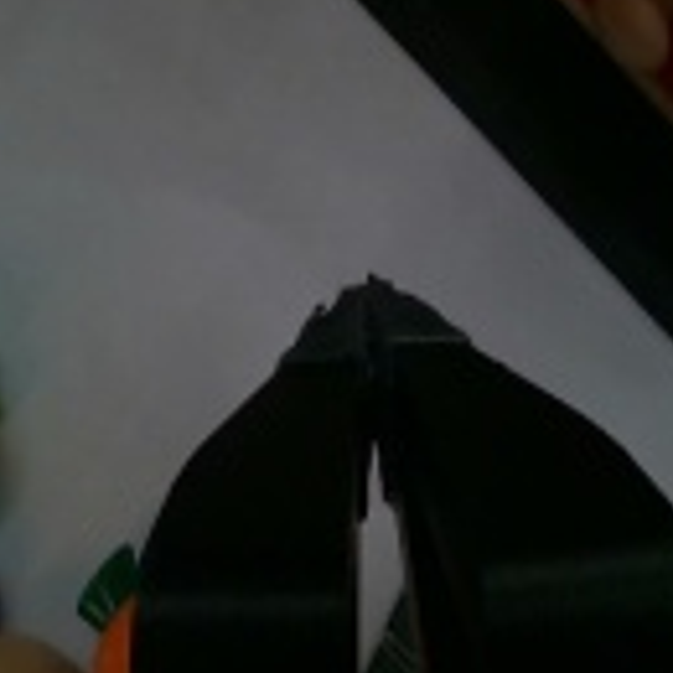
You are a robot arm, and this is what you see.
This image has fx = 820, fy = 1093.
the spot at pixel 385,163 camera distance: 0.262 meters
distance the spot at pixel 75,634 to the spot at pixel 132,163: 0.115 meters
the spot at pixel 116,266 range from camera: 0.271 meters
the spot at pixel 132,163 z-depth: 0.274 meters
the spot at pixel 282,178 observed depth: 0.267 meters
